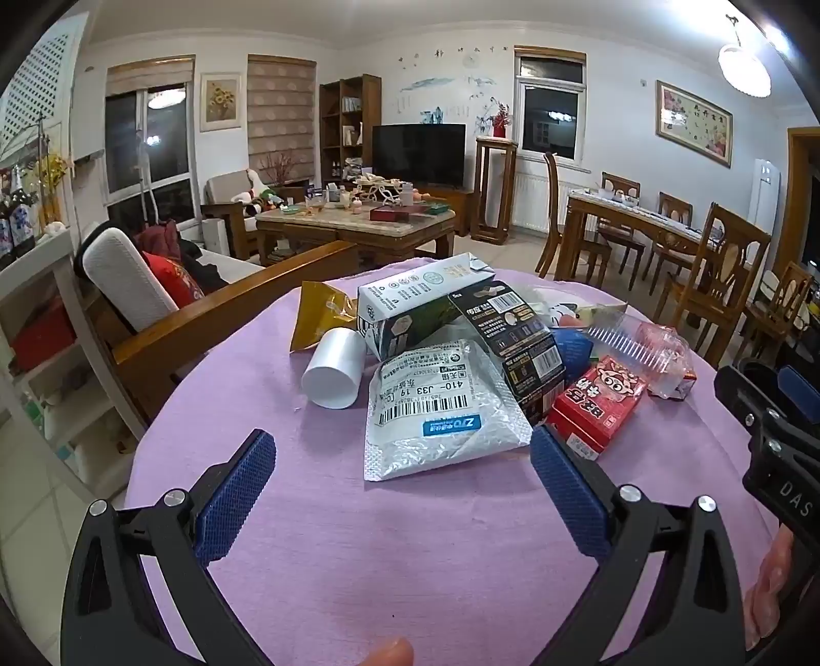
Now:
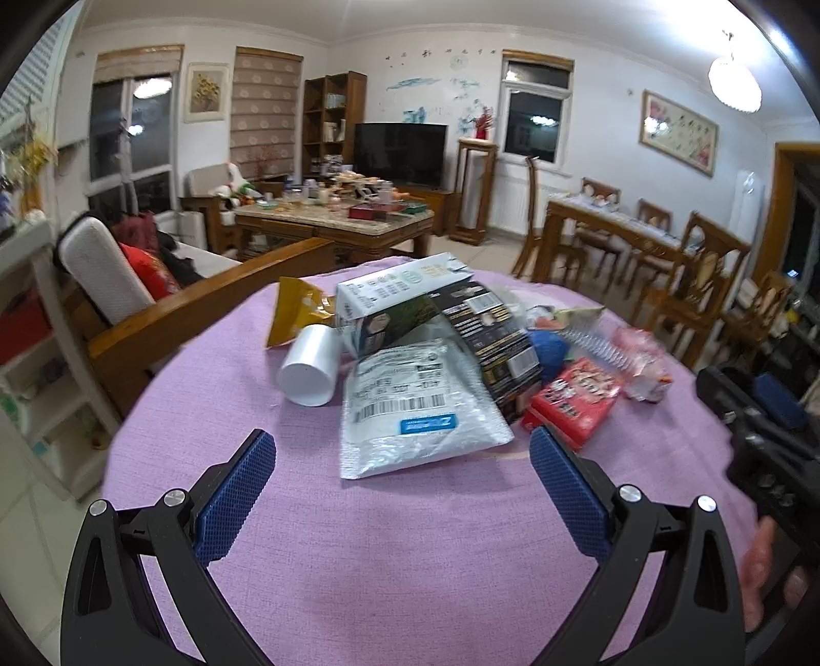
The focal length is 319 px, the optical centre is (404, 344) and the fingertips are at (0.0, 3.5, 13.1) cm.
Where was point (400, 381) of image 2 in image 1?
[424, 382]
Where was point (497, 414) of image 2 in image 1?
[521, 414]
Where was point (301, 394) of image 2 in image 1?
[325, 397]
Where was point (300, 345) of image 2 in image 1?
[323, 348]
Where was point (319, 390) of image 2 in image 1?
[343, 393]
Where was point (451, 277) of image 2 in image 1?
[473, 277]
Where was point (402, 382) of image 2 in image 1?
[425, 384]
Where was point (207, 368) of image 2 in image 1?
[230, 373]
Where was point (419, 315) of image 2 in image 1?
[442, 316]
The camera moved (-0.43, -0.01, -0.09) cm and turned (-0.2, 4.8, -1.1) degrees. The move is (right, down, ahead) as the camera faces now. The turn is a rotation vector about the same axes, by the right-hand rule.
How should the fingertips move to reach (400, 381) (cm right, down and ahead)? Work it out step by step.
Match in image 1: (424, 382)
Lens distortion: small
Without the rotation = (424, 382) rotated by (0.2, -4.8, 1.1) degrees = (397, 381)
Parallax in x = 397 − 400 = -3 px, too small to triangulate
Estimated depth ≈ 20.4 cm
Right of the camera = (x − centre x) × depth ÷ focal length = (400 − 404) × 20.4 ÷ 319 = -0.3 cm
Down from the camera = (y − centre y) × depth ÷ focal length = (381 − 344) × 20.4 ÷ 319 = 2.4 cm
Offset = (right, down, depth) − fingertips = (-0.3, 2.4, 20.4) − (0.0, 3.5, 13.1) = (-0.3, -1.1, 7.3) cm
Between the fingers? no
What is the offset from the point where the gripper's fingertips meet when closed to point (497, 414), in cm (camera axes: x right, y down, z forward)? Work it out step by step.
Match in image 1: (521, 414)
Lens distortion: small
Without the rotation = (521, 414) rotated by (0.2, -4.8, 1.1) degrees = (490, 413)
Parallax in x = 490 − 497 = -7 px, too small to triangulate
Estimated depth ≈ 18.6 cm
Right of the camera ≈ 5.7 cm
Down from the camera ≈ 4.3 cm
Offset = (right, down, depth) − fingertips = (5.7, 4.3, 18.6) − (0.0, 3.5, 13.1) = (5.7, 0.8, 5.5) cm
Between the fingers? no
